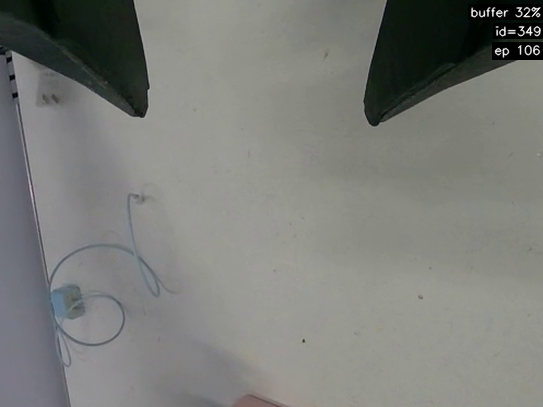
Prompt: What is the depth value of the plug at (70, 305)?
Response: roughly 0.617 metres

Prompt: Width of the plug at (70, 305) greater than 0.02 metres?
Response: yes

